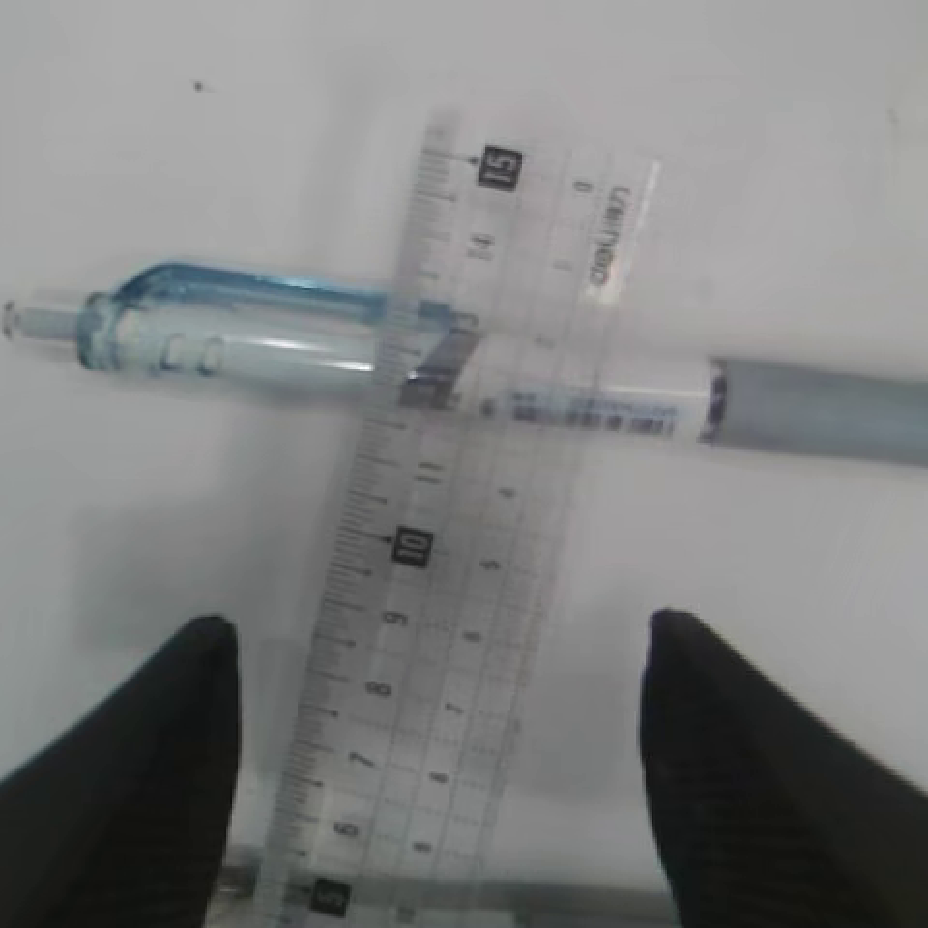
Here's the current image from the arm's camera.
Query: Determine the axial distance between the fingertips and the ruler seen at x=441, y=582.
Result: 1.3 cm
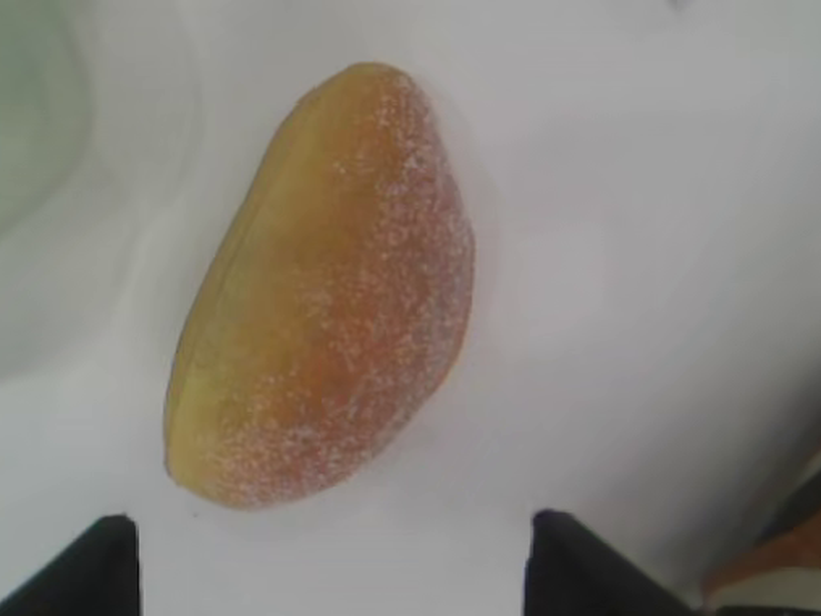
Query: Determine the axial distance between the fingertips and the bread.
A) 4.2 cm
B) 6.6 cm
Result: B
